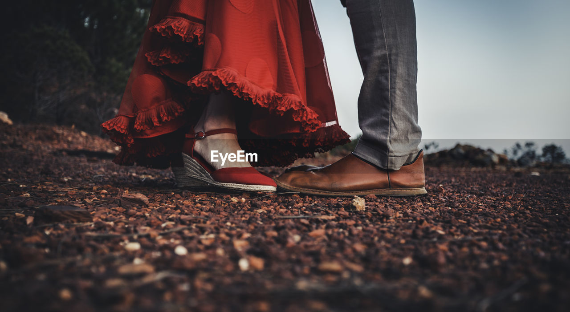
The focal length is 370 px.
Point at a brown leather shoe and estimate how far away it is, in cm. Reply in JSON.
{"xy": [357, 179], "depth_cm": 73.2}
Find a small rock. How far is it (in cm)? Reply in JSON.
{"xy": [135, 269], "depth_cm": 36.1}
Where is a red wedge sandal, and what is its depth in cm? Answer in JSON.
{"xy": [217, 177], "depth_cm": 72.6}
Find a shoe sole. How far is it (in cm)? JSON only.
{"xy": [357, 192], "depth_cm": 73.4}
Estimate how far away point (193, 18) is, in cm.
70.8
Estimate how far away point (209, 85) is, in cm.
66.1
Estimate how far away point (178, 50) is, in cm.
75.5
